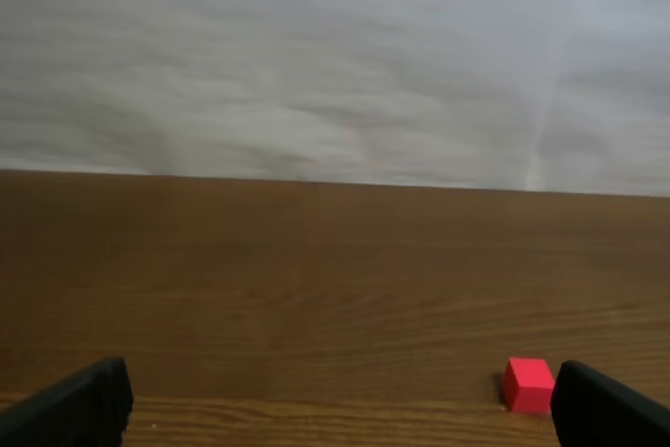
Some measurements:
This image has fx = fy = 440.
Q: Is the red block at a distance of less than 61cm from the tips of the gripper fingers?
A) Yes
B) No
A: A
